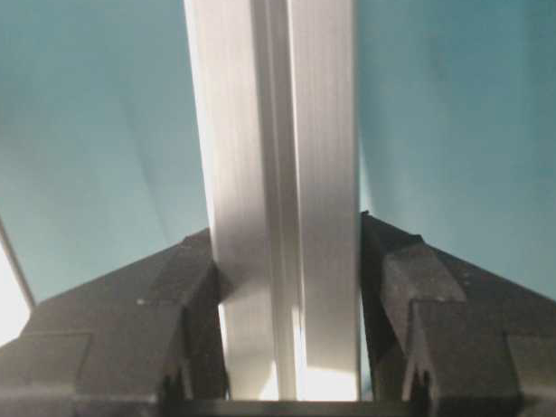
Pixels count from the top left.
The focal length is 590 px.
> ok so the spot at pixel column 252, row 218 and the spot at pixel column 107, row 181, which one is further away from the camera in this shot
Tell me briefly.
the spot at pixel column 107, row 181
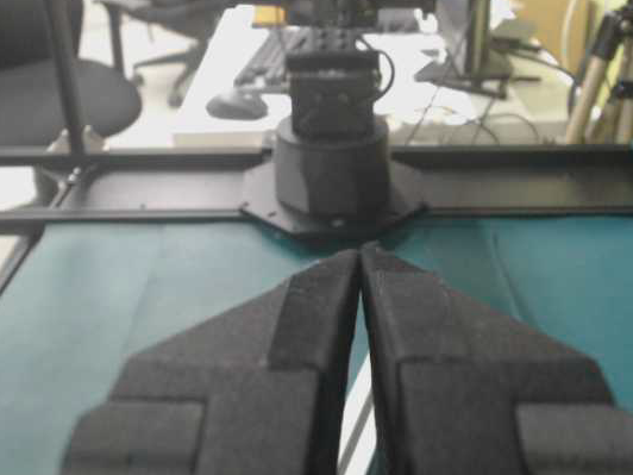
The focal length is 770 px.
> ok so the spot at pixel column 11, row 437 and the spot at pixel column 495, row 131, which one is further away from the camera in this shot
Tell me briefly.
the spot at pixel column 495, row 131
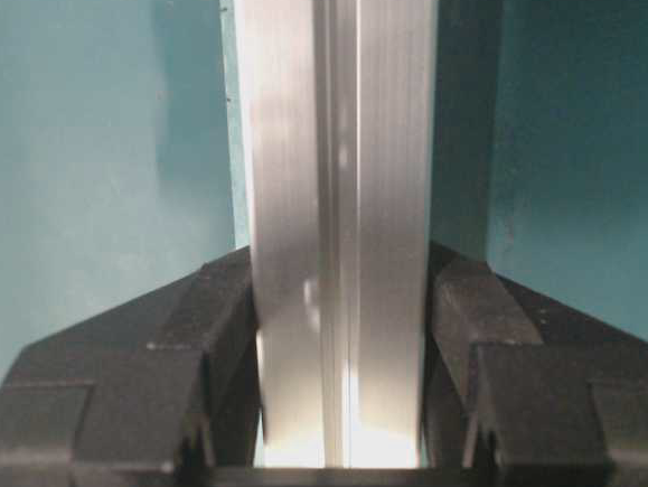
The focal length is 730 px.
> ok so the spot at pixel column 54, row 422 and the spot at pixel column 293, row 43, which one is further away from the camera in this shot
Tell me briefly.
the spot at pixel column 293, row 43
